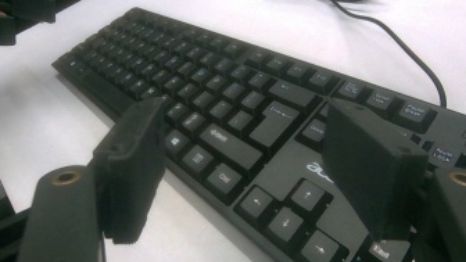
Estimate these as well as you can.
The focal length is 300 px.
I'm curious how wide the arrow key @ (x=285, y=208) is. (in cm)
1.1 cm
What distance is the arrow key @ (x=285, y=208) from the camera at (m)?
0.157 m
